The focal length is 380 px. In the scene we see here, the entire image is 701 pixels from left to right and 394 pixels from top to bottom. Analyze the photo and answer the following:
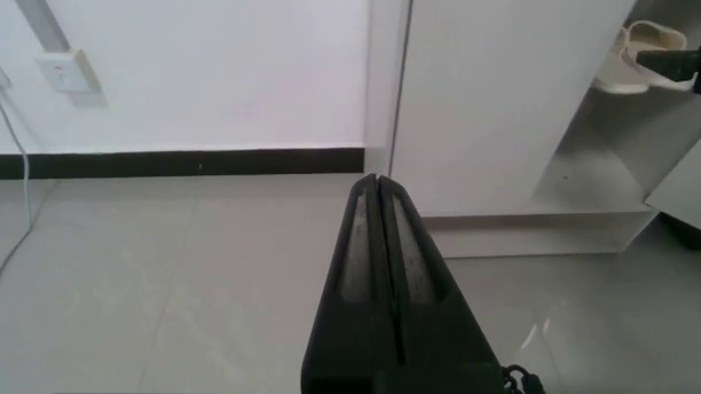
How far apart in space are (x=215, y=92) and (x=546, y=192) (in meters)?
0.615

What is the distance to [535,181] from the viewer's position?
55.7 cm

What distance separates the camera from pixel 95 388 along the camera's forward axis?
503 millimetres

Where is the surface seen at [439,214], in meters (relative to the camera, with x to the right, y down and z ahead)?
(0.139, 0.028, 0.590)

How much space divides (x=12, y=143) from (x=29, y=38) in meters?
0.248

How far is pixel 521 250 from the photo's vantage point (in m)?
0.697

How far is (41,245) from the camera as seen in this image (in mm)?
674

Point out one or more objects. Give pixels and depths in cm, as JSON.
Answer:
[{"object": "floor", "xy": [152, 292], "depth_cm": 62.0}]

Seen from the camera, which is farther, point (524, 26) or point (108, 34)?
point (108, 34)

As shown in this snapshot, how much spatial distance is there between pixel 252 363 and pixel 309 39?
0.533 metres

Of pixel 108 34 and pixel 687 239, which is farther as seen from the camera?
pixel 687 239

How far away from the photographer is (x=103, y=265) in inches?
25.68

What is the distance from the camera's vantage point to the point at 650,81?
0.462 meters

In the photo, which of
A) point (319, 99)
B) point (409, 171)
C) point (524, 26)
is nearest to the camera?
point (524, 26)

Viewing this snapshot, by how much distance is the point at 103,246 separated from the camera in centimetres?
67.8

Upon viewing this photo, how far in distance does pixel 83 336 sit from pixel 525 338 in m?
0.707

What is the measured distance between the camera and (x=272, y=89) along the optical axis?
69.1cm

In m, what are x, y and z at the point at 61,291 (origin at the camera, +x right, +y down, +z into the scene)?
(-0.496, 0.162, 0.615)
